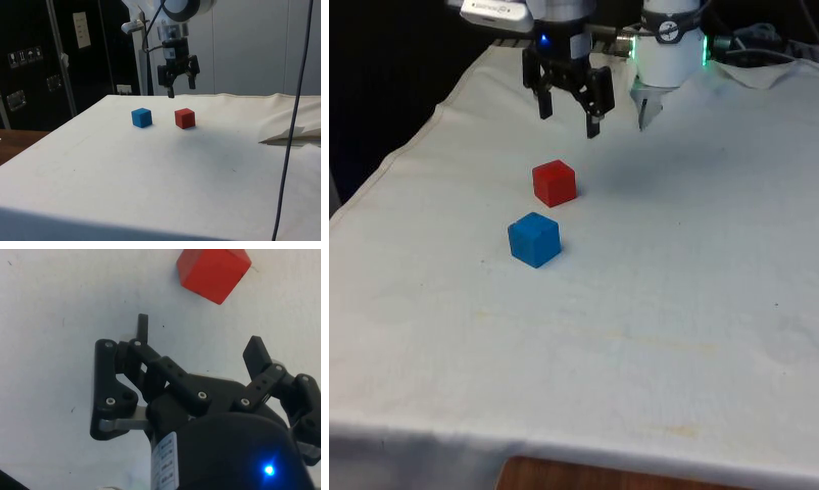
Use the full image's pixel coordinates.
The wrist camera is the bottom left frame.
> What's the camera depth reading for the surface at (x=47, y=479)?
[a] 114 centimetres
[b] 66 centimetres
[b]
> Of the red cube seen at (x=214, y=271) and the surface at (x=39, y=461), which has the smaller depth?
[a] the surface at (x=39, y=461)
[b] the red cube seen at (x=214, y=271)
[b]
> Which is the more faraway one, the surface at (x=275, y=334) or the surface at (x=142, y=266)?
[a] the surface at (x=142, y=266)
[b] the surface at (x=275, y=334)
[b]
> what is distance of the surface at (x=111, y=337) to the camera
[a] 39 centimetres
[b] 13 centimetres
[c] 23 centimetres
[a]
